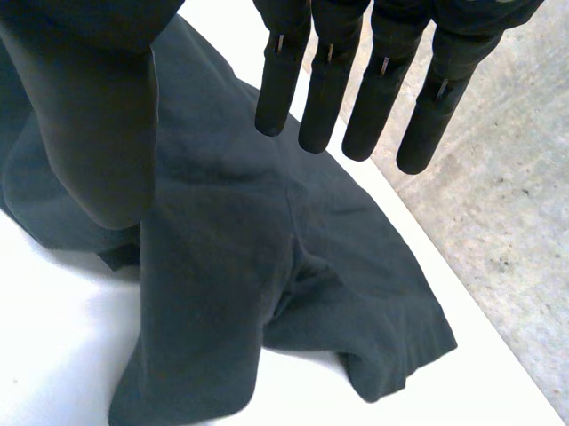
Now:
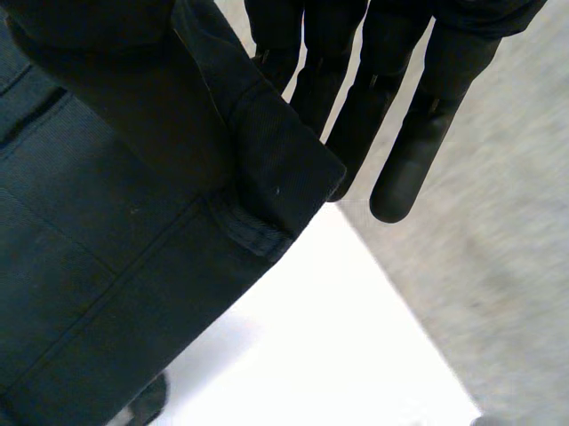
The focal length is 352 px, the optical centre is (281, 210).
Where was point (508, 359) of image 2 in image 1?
out of view
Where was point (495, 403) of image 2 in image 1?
out of view
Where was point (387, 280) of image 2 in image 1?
[501, 339]
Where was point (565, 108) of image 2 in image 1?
out of view
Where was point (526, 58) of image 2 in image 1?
out of view
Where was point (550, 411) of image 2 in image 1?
out of view
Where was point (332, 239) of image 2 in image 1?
[440, 285]
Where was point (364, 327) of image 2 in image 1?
[492, 394]
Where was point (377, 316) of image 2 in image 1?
[502, 381]
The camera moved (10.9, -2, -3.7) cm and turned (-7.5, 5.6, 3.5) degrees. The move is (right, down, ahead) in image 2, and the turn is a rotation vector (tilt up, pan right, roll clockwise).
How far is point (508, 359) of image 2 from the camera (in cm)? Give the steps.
Match in image 1: out of view, so can't triangulate
Depth by eye ≈ 55.7 cm
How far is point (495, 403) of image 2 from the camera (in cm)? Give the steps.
Match in image 1: out of view, so can't triangulate
Depth by eye ≈ 57.6 cm
